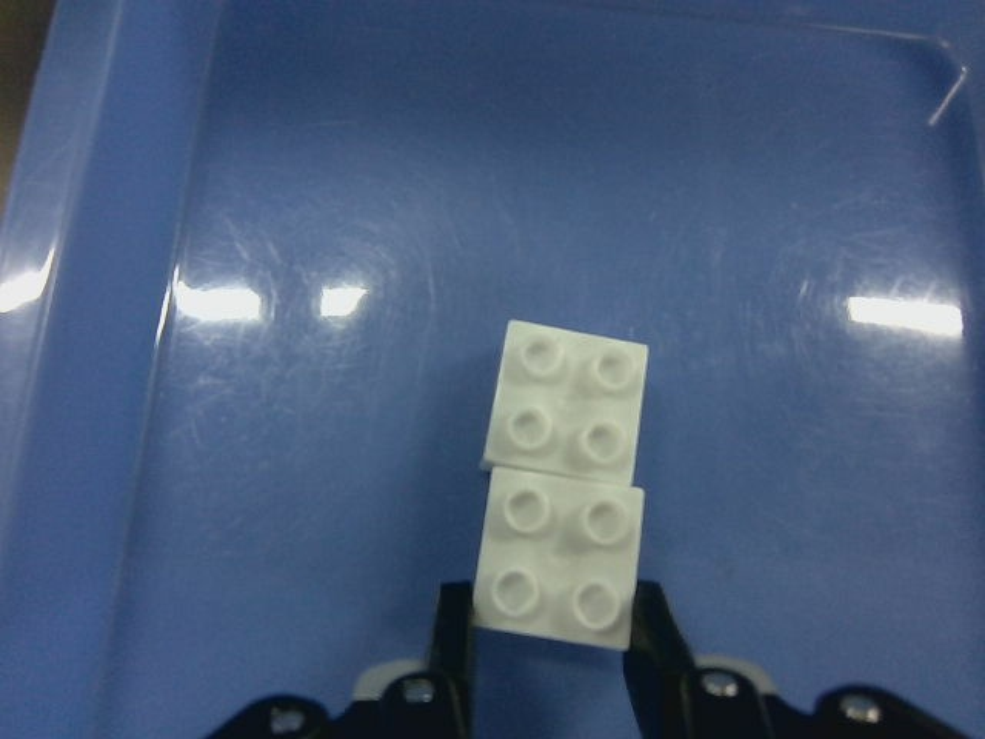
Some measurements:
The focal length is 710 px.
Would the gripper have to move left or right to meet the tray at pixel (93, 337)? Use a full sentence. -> The side of the gripper that the tray at pixel (93, 337) is on is the left.
